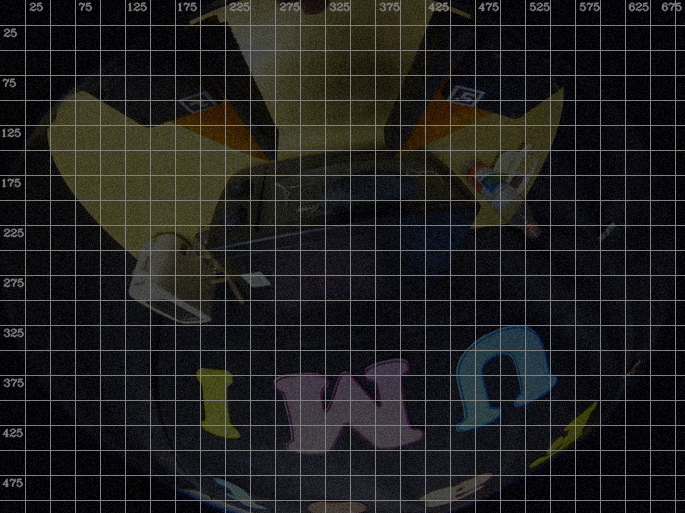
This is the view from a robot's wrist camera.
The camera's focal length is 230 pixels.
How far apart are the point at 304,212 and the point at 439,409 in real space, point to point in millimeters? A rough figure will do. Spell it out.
Six hundred fifty-five millimetres

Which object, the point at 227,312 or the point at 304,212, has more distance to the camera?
The point at 227,312

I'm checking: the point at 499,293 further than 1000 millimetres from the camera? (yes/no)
No

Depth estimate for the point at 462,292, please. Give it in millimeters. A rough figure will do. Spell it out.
Six hundred twenty-eight millimetres

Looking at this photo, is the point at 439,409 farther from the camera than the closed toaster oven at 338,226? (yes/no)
Yes

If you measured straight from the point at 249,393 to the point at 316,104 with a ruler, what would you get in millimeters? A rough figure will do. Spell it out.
Eight hundred thirty-two millimetres

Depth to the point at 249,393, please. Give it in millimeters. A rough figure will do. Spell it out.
Five hundred forty-nine millimetres

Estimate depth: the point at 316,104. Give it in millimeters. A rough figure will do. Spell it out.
Two hundred thirty-nine millimetres

